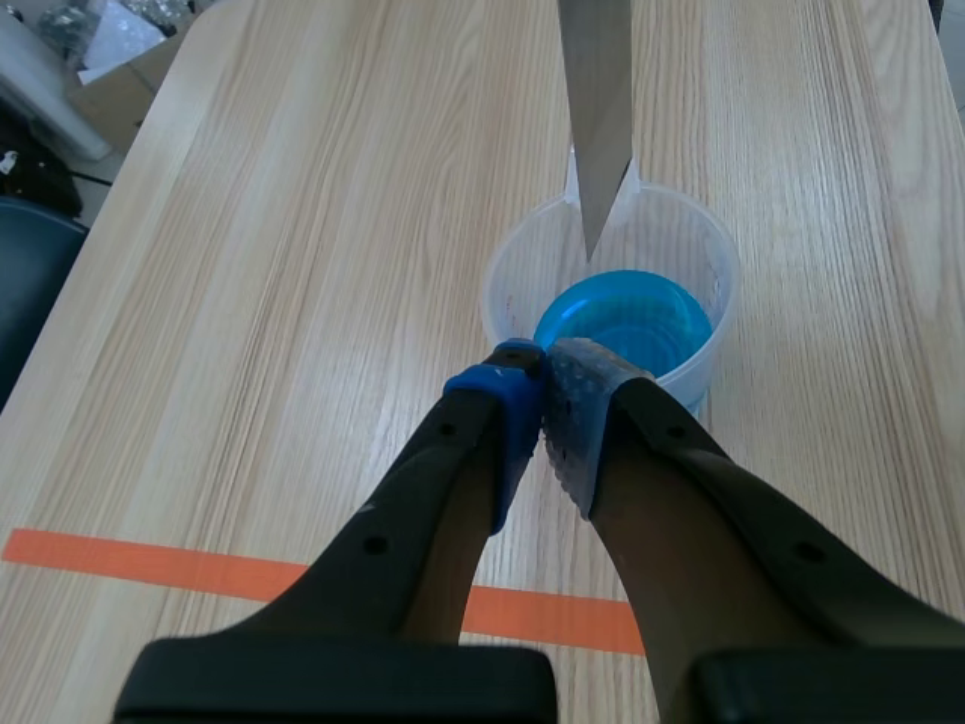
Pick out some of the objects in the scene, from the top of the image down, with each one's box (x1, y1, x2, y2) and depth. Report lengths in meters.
- cardboard box: [66, 27, 187, 154], 1.843 m
- clear plastic cup: [479, 154, 740, 412], 0.266 m
- dark chair: [0, 196, 87, 410], 0.481 m

